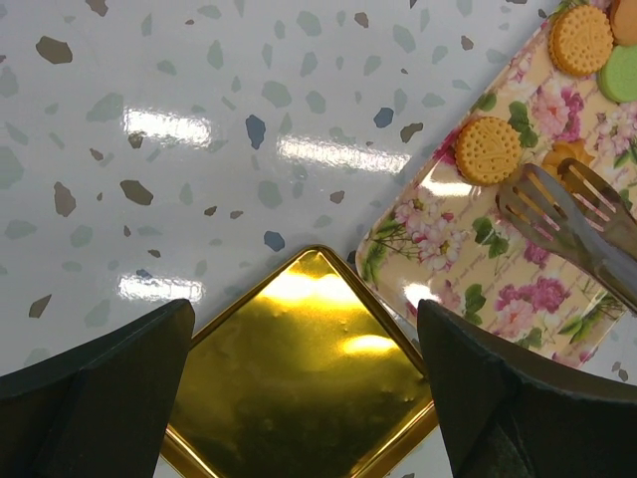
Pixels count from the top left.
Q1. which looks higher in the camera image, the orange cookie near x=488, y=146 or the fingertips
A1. In the camera image, the orange cookie near x=488, y=146 appears higher than the fingertips.

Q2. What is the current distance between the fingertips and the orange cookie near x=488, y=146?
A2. The gap is 19.6 cm.

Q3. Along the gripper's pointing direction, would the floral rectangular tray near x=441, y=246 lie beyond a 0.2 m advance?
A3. No.

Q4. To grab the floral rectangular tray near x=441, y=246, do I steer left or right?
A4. I'd say right.

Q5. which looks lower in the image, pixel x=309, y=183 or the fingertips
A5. The fingertips are lower in the image.

